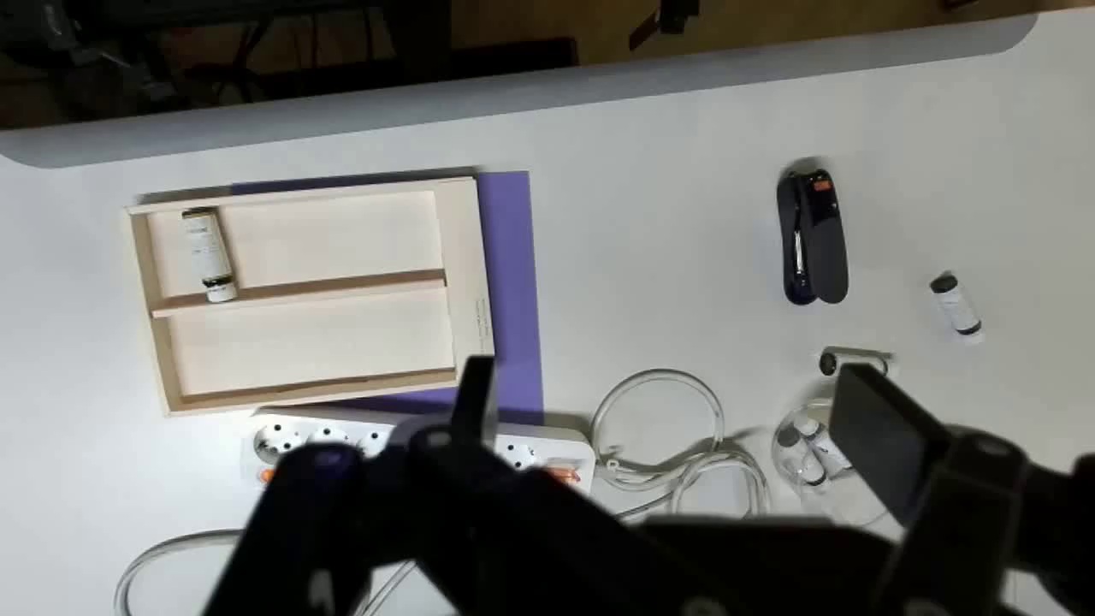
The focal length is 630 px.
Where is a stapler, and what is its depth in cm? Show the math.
Pixel: (811, 229)
Opposite edges: (807, 173), (817, 298)
Apparent size = sqrt((817 - 807)^2 + (298 - 173)^2) = 125 px
Real size ≈ 11.6 cm
Depth = focal length * real size / apparent size = 630 * 11.6 / 125 = 58.5 cm
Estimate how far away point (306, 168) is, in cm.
55.0
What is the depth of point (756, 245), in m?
0.63
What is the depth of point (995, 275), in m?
0.68
